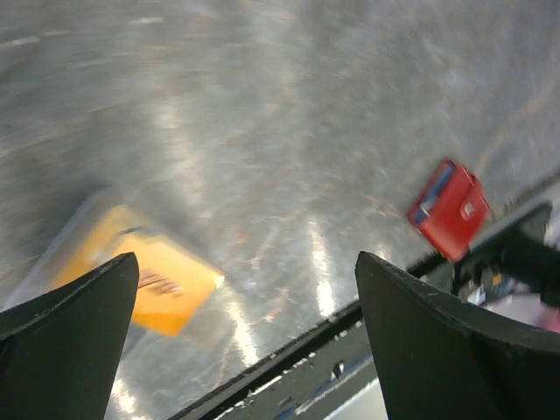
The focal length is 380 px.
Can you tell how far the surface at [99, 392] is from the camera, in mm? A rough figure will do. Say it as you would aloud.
one hundred six millimetres
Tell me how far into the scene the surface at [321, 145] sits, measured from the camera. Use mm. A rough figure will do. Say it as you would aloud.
two hundred eighty-nine millimetres
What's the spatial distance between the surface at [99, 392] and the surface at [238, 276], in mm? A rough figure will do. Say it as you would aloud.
one hundred eighty-seven millimetres
